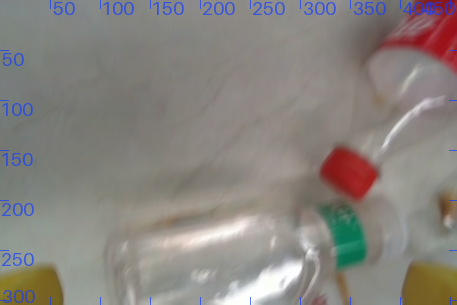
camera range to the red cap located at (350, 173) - 7.3 inches
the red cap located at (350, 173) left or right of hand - Right
